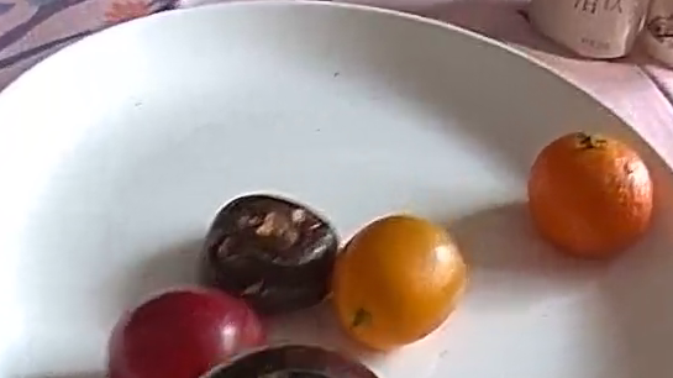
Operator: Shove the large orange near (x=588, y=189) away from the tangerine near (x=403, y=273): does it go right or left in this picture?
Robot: right
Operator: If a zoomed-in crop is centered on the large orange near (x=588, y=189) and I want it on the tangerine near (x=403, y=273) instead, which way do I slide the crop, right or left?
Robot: left
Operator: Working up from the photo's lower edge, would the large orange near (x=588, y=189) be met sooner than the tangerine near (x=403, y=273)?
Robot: no
